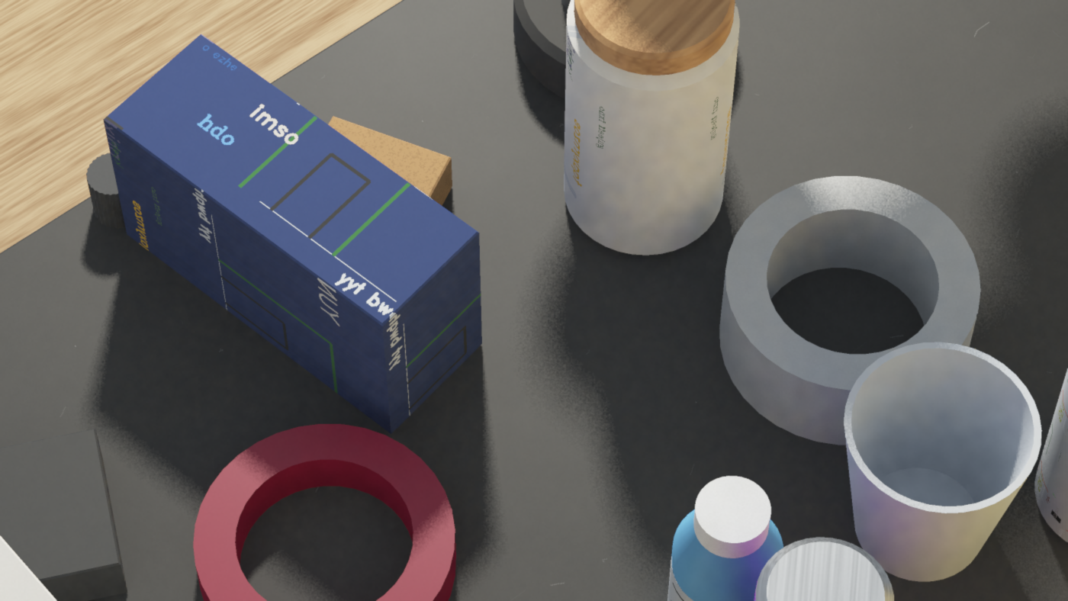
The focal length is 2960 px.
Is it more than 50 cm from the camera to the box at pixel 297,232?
yes
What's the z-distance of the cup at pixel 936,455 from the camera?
129 cm
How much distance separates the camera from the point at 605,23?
125 cm
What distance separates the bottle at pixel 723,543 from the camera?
116 cm
